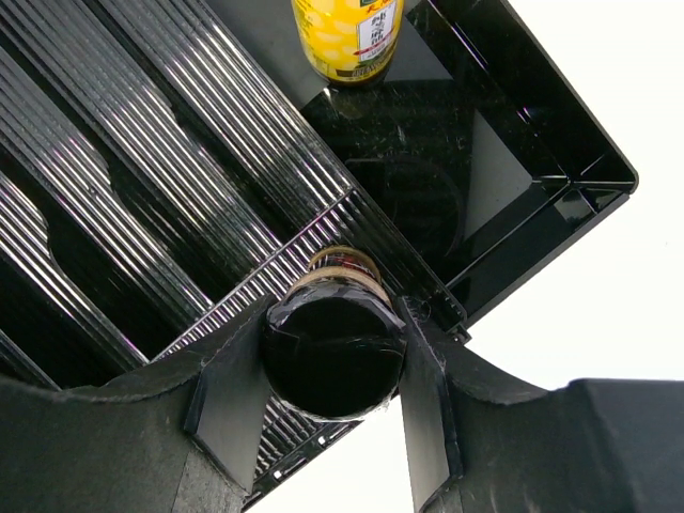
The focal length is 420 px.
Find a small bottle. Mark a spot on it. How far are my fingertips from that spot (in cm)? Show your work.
Where the fingertips would meet: at (335, 306), depth ≈ 14.9 cm
Small bottle: at (333, 346), depth ≈ 11.7 cm
Forward = object depth − fingertip depth = 11.7 − 14.9 = -3.2 cm
Right of the fingertips ≈ 0.1 cm
Down from the fingertips ≈ 0.7 cm
Distance = √(forward² + right² + down²) = √((-3.2)² + 0.1² + 0.7²) = 3.3 cm
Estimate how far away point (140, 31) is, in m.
0.20
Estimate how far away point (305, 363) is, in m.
0.12
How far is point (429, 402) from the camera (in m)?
0.08
